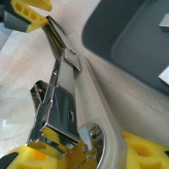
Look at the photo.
1. Which has the larger depth value, the point at (38, 98) or the point at (89, 77)?
[A] the point at (38, 98)
[B] the point at (89, 77)
[A] the point at (38, 98)
2. Which has the larger depth value, the point at (165, 13) or the point at (44, 107)?
[A] the point at (44, 107)
[B] the point at (165, 13)
[B] the point at (165, 13)
3. Which has the larger depth value, the point at (118, 113) or the point at (42, 64)?
[A] the point at (118, 113)
[B] the point at (42, 64)
[B] the point at (42, 64)
4. What is the distance between the point at (44, 107) and the point at (165, 13), measured point to point?
[A] 1.2in
[B] 11.1in
[C] 2.5in
[D] 5.2in
[D] 5.2in
5. How far from the camera would you say the point at (118, 160) is?
[A] 2.4in
[B] 1.7in
[C] 1.2in
[D] 0.8in
[A] 2.4in
6. how far the point at (38, 98) from the point at (118, 160)
[A] 5.3in
[B] 2.5in
[C] 1.1in
[A] 5.3in
